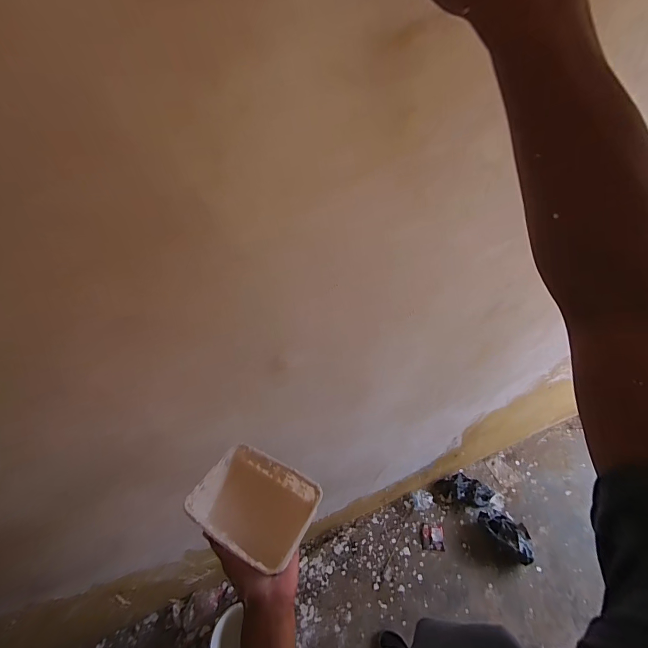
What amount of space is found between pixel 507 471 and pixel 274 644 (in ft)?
4.653

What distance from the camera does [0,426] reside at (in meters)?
0.420

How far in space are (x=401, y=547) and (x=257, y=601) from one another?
1.110 metres

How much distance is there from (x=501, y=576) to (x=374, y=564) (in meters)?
0.489

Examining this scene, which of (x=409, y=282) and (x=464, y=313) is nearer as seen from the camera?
(x=409, y=282)

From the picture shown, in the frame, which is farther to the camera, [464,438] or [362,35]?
[464,438]

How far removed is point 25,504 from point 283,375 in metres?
0.490

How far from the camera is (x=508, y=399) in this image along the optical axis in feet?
3.600

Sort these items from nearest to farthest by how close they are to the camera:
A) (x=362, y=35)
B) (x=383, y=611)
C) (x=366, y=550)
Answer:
(x=362, y=35)
(x=383, y=611)
(x=366, y=550)

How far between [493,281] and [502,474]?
1.239 meters

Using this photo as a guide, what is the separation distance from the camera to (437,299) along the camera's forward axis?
60.1 cm

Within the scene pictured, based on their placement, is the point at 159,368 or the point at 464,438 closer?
the point at 159,368

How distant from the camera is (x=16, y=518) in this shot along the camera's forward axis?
55.8 centimetres

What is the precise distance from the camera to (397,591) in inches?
45.60

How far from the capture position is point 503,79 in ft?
0.703

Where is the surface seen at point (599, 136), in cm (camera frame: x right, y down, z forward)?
(17.9, -12.2, 20.2)

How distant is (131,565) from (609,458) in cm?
103.3

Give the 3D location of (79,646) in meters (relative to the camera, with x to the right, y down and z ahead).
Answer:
(-0.818, 1.078, 1.038)

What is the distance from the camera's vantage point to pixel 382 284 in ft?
1.857

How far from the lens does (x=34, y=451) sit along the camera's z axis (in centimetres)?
47.6

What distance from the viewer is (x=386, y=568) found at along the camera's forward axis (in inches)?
47.71

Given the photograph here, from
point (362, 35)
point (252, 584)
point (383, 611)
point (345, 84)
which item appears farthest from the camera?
point (383, 611)

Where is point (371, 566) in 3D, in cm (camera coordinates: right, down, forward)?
(18.7, 94.9, 121.7)
